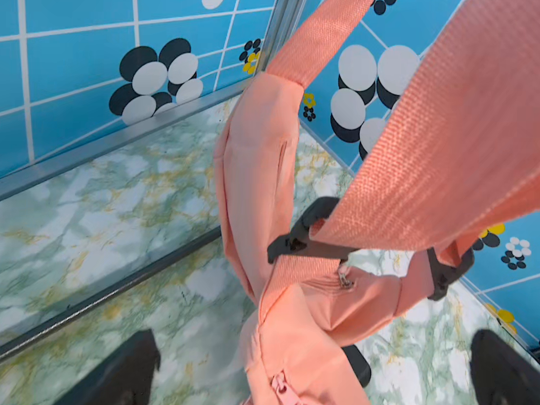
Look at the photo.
<question>The gripper tips — how far from the black buckle located at (446,274)? Give it in cm.</question>
<answer>17.6 centimetres.</answer>
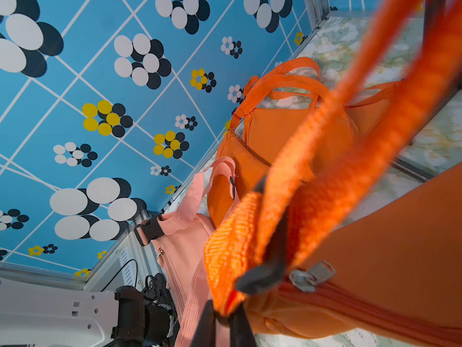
<question>The gripper tips — how far from the buckle located at (153,232)? Give it in cm.</question>
<answer>35.5 centimetres.</answer>
